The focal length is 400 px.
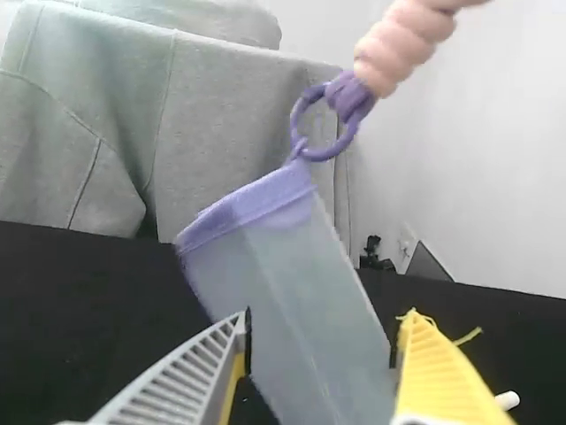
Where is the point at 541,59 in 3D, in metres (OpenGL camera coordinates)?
(0.750, 0.416, -1.123)

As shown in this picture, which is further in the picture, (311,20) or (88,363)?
(311,20)

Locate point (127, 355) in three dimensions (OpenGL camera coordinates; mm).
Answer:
(-119, -120, -330)

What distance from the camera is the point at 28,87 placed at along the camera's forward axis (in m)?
0.526

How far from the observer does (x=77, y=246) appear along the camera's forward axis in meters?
0.448

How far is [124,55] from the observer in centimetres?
53.5

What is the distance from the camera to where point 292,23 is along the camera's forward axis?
176.0 cm

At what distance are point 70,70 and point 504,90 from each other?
124.5cm

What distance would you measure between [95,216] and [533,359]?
22.52 inches

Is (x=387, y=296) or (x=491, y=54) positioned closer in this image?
(x=387, y=296)

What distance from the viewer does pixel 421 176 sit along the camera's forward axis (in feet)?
5.637

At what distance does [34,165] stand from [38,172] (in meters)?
0.011

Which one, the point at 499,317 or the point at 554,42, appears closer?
the point at 499,317

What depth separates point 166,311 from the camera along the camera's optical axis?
37.9 cm

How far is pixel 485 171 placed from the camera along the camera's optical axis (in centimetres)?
128.1

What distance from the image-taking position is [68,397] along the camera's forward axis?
0.298m

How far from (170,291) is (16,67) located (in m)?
0.364
